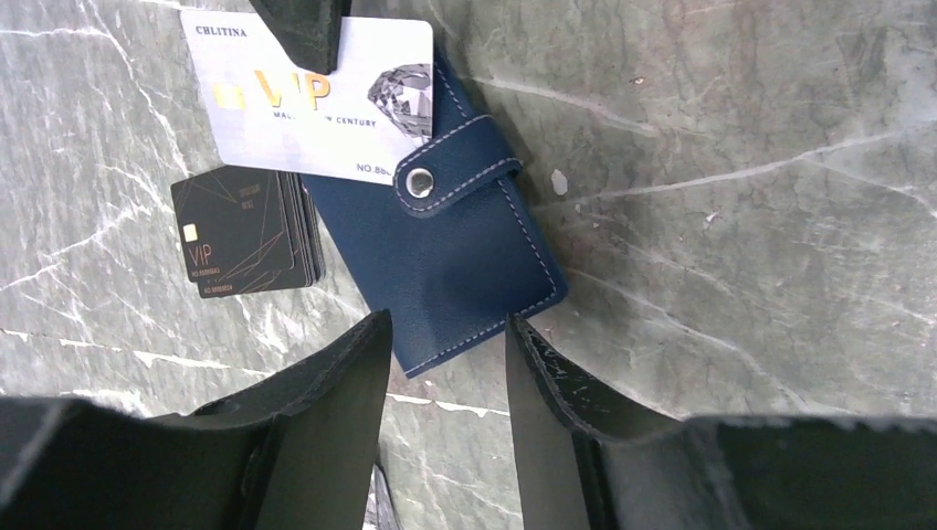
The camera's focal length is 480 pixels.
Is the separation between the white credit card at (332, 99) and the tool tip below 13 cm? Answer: yes
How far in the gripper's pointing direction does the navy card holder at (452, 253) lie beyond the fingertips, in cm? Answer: 2.7 cm
